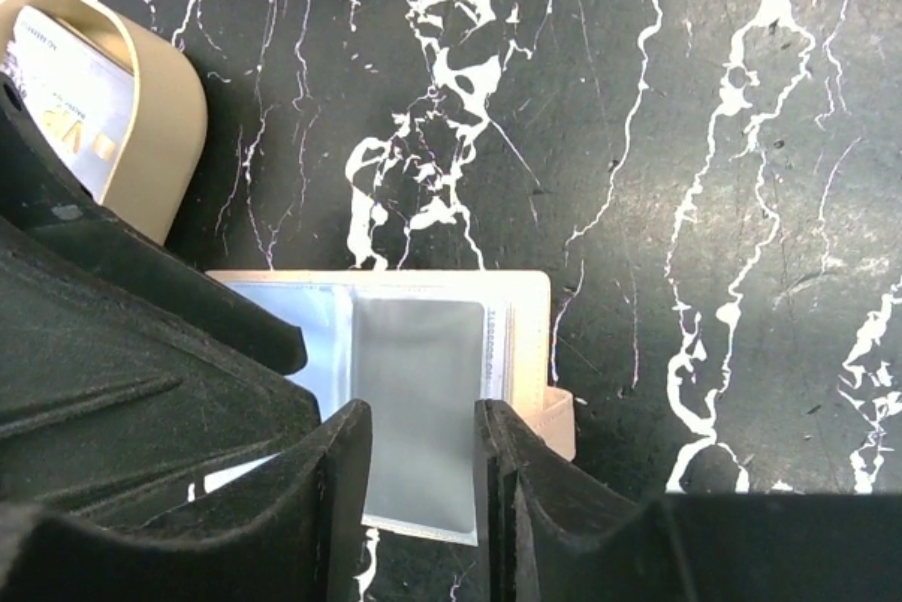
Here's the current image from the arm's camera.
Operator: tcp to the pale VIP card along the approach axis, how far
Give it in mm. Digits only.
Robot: 154
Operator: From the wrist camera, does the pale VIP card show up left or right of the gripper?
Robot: left
